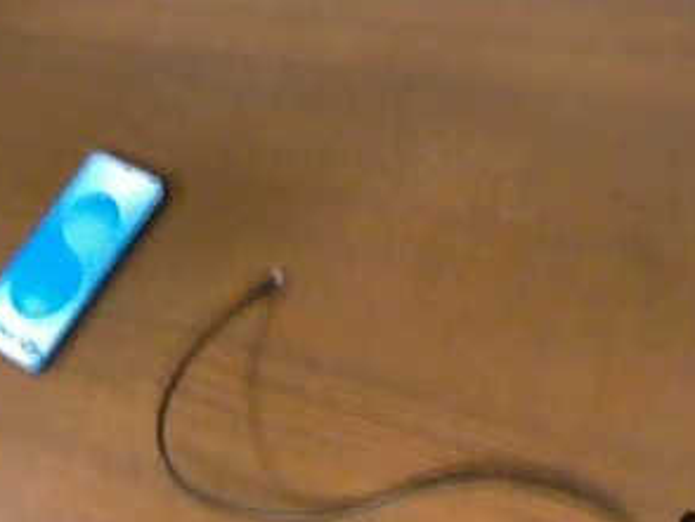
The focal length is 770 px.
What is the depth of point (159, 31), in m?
0.632
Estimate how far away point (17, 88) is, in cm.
63.9
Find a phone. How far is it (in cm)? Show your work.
Location: (41, 296)
Endpoints: (0, 350), (133, 167)
Span in the image = sqrt((133 - 0)^2 + (350 - 167)^2) = 226 px
Physical span: about 15.6 cm
Distance = focal length * physical span / span in the image = 770 * 15.6 / 226 = 53.2 cm
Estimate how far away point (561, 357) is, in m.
0.441
